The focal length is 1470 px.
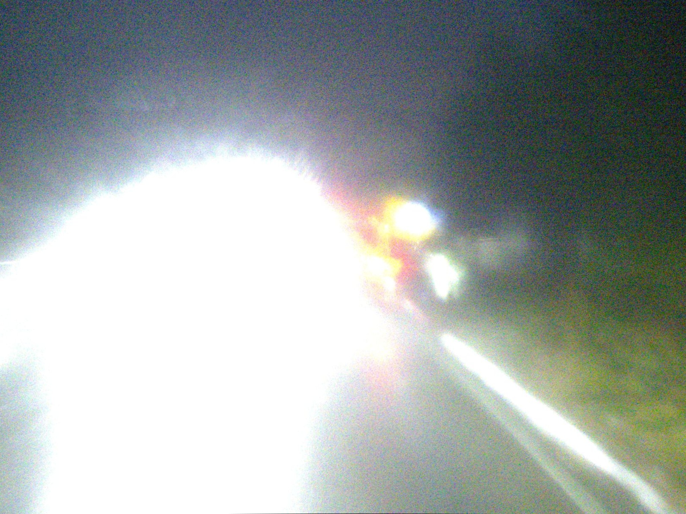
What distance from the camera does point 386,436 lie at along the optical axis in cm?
1059

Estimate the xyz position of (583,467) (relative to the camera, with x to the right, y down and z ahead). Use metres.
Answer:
(1.51, 1.31, 9.20)

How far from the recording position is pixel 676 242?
23.5 metres

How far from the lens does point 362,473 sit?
9315 millimetres

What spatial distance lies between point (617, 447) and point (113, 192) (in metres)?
69.7

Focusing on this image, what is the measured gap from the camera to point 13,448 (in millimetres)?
9940

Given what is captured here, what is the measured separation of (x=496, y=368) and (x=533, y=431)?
206 inches

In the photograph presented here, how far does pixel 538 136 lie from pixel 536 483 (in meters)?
21.8

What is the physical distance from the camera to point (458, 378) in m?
14.5

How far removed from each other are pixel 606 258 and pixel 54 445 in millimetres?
20503

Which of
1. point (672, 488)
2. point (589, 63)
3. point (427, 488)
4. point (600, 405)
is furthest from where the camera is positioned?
point (589, 63)

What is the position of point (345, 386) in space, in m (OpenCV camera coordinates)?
(0.02, 1.24, 14.20)

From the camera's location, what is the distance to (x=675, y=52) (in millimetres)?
19716

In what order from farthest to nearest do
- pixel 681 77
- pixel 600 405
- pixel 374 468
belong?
pixel 681 77
pixel 600 405
pixel 374 468

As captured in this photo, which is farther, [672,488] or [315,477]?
[315,477]

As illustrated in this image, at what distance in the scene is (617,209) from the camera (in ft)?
94.4

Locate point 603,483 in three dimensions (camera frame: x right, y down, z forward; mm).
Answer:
(1561, 1355, 8820)

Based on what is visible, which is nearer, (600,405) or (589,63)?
(600,405)

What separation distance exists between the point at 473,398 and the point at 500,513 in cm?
509

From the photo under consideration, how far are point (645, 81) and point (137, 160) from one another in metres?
57.5

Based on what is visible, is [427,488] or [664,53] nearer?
[427,488]

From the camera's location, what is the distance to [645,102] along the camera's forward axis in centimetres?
2195

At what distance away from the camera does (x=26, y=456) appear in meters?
9.73
